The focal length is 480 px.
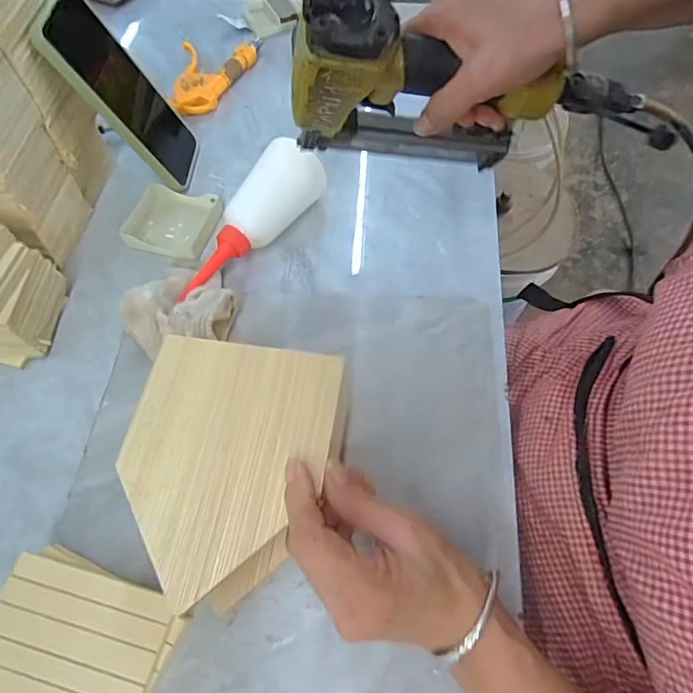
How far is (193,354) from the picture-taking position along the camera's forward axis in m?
0.305

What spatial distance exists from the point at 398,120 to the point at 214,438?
0.273 m

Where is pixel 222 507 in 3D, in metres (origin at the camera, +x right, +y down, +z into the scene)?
(-0.067, 0.087, 0.261)

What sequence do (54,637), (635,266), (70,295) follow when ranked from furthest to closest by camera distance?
1. (635,266)
2. (70,295)
3. (54,637)

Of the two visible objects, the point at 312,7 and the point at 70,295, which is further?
the point at 70,295

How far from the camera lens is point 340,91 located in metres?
0.292

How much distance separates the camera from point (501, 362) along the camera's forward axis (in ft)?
1.293

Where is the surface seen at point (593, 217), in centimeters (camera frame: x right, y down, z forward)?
(70.2, -36.6, 136.9)

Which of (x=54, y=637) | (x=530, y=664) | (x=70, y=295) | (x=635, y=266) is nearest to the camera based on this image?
(x=530, y=664)

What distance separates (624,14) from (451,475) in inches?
11.95

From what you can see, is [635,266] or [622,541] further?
[635,266]

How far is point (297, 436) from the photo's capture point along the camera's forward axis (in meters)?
0.281

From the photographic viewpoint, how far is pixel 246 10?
2.105 ft

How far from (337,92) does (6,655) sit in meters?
0.388

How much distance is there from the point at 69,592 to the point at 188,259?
0.280 m

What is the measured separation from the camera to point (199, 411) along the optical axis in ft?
0.945

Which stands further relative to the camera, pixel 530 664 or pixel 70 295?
pixel 70 295

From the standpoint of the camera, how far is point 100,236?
0.467 meters

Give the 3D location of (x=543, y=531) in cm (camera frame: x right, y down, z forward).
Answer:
(13.7, 12.8, 33.4)

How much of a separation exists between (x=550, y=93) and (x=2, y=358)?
0.462 meters

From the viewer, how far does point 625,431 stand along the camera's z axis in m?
0.255

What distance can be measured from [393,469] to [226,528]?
13.8 centimetres

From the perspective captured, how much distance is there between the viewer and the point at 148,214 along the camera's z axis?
1.560ft
